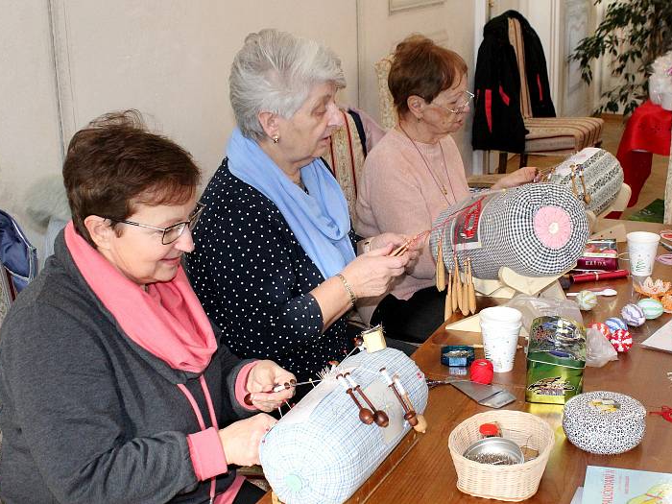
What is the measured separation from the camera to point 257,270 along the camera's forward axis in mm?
2092

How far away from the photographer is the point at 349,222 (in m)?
2.53

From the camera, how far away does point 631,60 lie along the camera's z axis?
7757mm

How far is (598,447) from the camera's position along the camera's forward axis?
1.49 m

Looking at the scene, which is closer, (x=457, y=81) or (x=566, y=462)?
(x=566, y=462)

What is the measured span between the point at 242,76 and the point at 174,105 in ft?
2.74

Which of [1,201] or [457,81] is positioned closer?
[1,201]

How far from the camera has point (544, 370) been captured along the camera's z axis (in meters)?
1.66

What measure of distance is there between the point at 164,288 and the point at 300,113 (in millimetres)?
667

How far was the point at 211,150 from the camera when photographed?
10.6ft

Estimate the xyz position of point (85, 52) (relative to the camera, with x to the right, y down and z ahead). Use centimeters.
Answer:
(-71, -57, 262)

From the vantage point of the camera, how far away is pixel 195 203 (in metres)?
1.69

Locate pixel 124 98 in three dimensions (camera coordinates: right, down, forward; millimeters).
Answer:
(-641, -465, 2786)

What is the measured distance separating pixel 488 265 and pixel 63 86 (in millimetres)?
1301

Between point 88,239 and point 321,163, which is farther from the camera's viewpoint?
point 321,163

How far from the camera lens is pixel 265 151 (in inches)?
90.5

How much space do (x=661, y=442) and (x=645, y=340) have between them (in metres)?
0.44

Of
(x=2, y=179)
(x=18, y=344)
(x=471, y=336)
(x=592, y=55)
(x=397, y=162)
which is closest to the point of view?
(x=18, y=344)

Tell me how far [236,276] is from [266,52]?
552 millimetres

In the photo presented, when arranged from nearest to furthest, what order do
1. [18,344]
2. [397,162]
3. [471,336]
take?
[18,344], [471,336], [397,162]

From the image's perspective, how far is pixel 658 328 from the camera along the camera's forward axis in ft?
6.58

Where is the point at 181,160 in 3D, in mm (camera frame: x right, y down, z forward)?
(-272, -161, 1623)

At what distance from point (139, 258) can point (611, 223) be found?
63.7 inches
